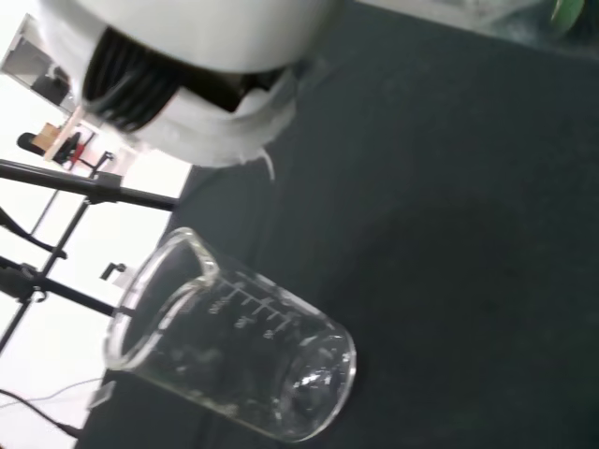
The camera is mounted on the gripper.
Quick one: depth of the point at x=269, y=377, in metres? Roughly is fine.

Around 0.25 m.

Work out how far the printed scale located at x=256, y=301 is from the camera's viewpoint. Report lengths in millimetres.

Its depth is about 246 mm.

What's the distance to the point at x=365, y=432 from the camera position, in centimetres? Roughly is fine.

The camera is 24 cm from the point at x=365, y=432.

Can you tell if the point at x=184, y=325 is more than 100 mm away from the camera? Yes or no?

Yes

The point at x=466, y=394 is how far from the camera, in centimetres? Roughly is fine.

I'd estimate 21 cm.

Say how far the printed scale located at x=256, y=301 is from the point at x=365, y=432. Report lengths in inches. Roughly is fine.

Approximately 3 in.

